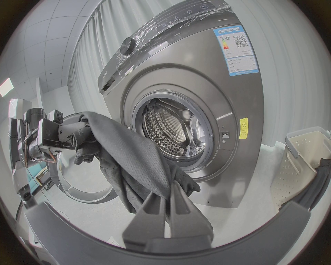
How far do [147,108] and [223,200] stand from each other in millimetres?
551

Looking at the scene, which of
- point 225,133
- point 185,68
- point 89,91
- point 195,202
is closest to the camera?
point 185,68

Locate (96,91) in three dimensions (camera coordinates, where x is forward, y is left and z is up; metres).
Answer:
(1.232, 1.204, 0.711)

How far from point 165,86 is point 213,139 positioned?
19.9cm

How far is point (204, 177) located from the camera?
304mm

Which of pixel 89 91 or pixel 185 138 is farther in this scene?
pixel 89 91

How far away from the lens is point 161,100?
22.55 inches

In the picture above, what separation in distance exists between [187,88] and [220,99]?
8.3 cm

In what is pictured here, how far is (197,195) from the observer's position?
0.378 m

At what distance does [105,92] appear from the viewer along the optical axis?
36.9 centimetres

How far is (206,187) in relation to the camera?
1.057 ft

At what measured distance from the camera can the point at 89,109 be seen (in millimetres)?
1686

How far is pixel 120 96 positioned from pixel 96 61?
4.673 feet

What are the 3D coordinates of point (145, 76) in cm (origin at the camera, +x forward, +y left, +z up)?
(23.8, 6.1, 16.9)

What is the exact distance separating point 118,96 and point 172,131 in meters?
0.422

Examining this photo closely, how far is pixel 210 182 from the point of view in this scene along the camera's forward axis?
0.297 m

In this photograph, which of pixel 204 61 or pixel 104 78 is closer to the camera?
pixel 204 61

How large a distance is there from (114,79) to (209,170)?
498mm

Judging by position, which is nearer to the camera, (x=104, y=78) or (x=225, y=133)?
(x=225, y=133)

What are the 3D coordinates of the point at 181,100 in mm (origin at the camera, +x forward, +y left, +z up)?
(224, -40, 83)

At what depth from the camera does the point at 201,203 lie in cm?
40.6

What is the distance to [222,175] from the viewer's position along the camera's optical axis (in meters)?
0.257

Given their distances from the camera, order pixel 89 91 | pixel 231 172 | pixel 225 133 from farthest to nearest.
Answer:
pixel 89 91, pixel 231 172, pixel 225 133
